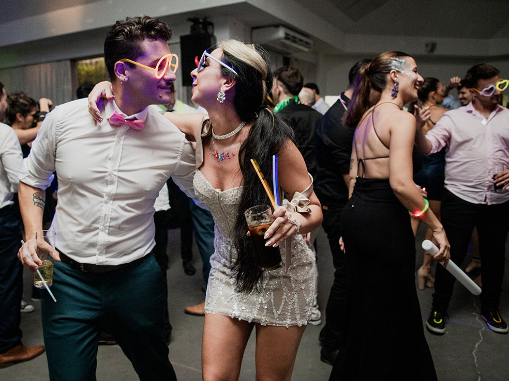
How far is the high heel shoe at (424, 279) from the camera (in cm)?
405.1
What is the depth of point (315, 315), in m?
3.34
